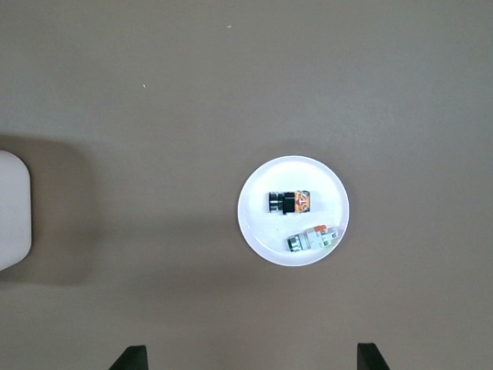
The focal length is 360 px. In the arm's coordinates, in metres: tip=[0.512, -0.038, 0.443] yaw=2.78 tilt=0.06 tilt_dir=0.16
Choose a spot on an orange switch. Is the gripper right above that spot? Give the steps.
Orange switch: pixel (288, 201)
Where the gripper would land: (280, 218)
Offset right in the picture: about 0.014 m
Offset up in the picture: about 0.031 m
Picture right, in the arm's axes = (cos(yaw), sin(yaw)) = (cos(2.78), sin(2.78)) = (-0.935, 0.354)
Picture up, in the arm's axes = (-sin(yaw), cos(yaw)) = (-0.354, -0.935)
Move = offset right * picture right + offset up * picture up = 0.014 * (-0.935, 0.354) + 0.031 * (-0.354, -0.935) = (-0.024, -0.024) m
Goal = tip + move = (0.512, -0.038) + (-0.024, -0.024) = (0.488, -0.062) m
Distance to move = sqrt((-0.024)^2 + (-0.024)^2) = 0.034 m
Lined up (within 0.02 m)? 0.034 >= 0.02, so no
